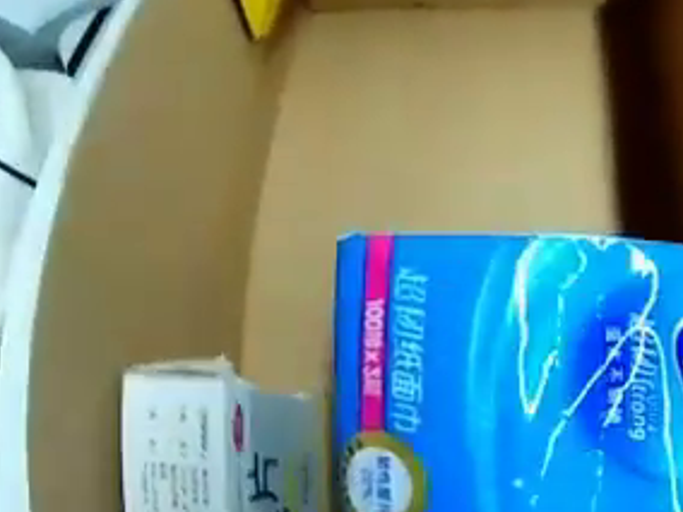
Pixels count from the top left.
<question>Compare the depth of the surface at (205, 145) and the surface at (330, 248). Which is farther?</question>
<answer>the surface at (330, 248)</answer>
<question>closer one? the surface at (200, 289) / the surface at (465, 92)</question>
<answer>the surface at (200, 289)</answer>
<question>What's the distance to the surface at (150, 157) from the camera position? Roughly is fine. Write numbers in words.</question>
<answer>twelve centimetres</answer>
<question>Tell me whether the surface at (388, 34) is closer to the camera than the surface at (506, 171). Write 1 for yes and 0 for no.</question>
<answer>0</answer>
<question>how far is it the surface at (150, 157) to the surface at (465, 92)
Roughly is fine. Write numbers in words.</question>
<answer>twelve centimetres</answer>
